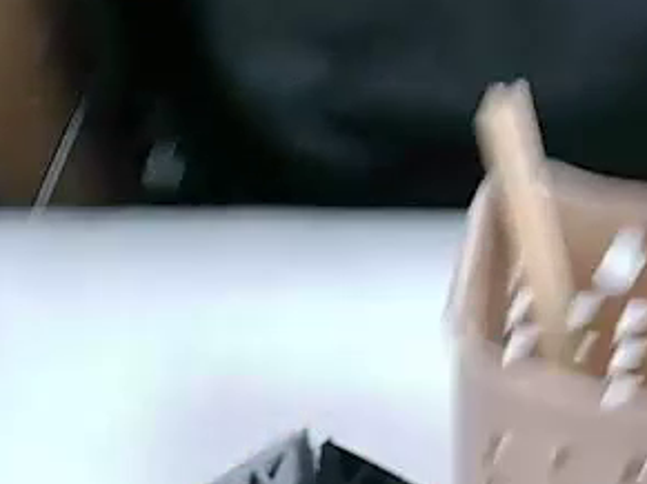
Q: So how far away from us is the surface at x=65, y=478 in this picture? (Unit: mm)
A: approx. 361 millimeters
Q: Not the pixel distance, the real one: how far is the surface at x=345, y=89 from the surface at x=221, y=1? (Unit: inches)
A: approx. 3.5 inches
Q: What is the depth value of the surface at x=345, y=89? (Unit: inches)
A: approx. 23.5 inches
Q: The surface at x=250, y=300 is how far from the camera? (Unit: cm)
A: approx. 42.5 centimeters
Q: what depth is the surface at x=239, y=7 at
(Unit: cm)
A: approx. 55.9 centimeters
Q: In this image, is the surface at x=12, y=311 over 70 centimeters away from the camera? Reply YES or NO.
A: NO
